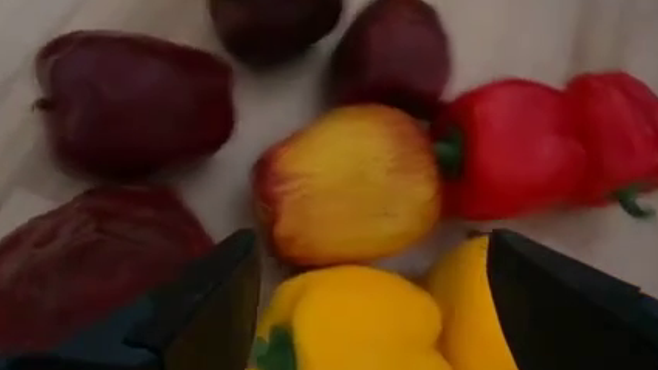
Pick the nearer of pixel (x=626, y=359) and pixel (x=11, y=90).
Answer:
pixel (x=626, y=359)
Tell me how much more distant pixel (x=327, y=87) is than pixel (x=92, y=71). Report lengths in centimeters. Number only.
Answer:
9.9
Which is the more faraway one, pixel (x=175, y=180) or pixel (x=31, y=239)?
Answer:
pixel (x=175, y=180)
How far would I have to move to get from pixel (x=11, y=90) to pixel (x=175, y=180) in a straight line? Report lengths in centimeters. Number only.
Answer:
8.9
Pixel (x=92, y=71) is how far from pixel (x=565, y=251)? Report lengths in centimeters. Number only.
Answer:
28.3
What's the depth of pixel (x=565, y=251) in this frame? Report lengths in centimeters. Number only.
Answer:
31.4
